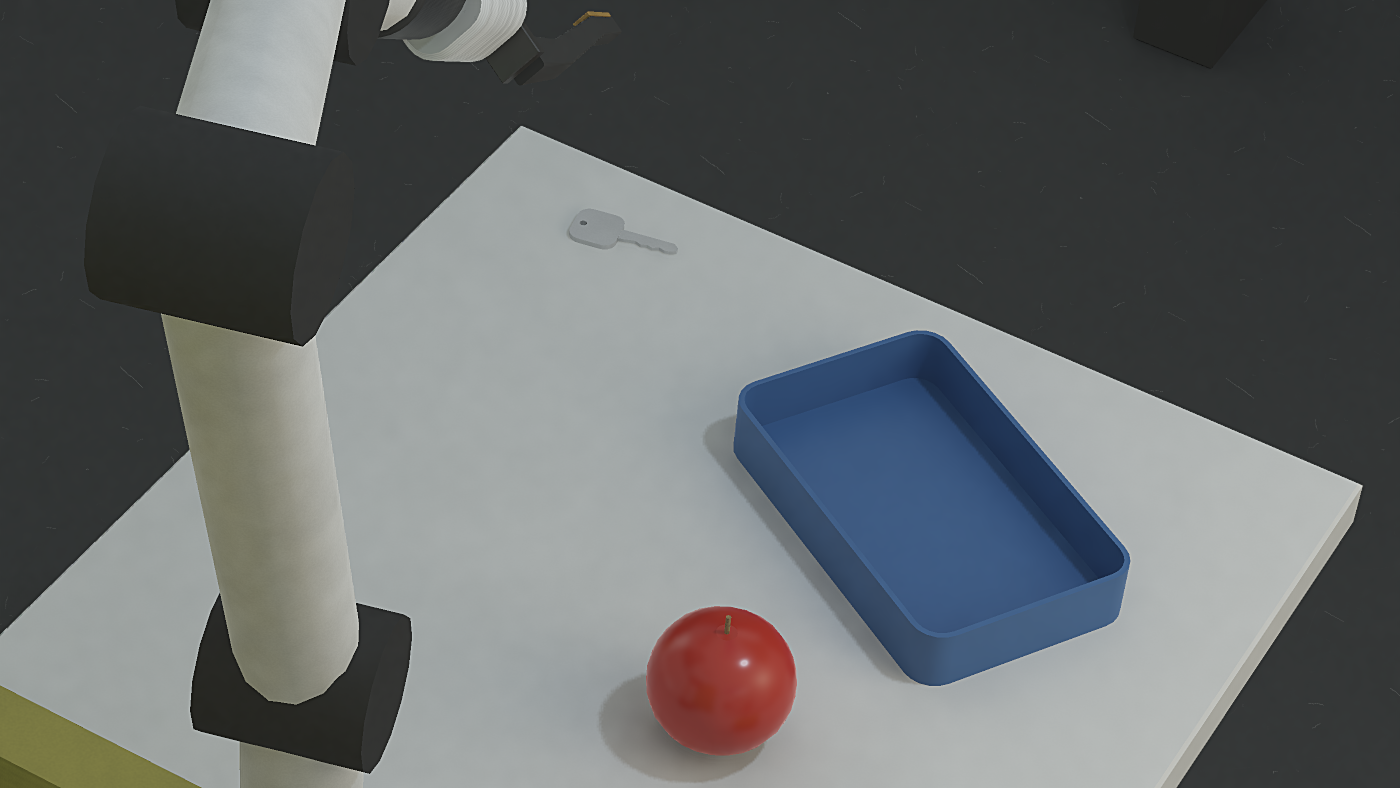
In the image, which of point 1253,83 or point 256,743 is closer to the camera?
point 256,743

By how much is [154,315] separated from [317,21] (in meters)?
1.501

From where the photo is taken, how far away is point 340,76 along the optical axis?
3.168m

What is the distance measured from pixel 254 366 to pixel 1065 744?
24.98 inches

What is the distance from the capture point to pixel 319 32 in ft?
4.786

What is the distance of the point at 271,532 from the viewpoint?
1443 millimetres

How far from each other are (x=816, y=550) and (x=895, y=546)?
0.134 feet

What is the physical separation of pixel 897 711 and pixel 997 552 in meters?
0.121

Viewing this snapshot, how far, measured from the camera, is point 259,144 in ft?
4.262

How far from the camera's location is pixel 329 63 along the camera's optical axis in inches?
57.53

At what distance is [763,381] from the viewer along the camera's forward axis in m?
1.984

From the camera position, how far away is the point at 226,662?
61.48 inches

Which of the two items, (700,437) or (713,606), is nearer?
(713,606)

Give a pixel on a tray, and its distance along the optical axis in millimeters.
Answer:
[930,507], 1970 millimeters

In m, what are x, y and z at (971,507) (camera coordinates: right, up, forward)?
(0.136, -0.057, 1.972)

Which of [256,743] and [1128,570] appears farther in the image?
[1128,570]

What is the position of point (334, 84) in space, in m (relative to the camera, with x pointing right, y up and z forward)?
(-0.294, 0.249, 3.159)

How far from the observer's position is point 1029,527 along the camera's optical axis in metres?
1.965
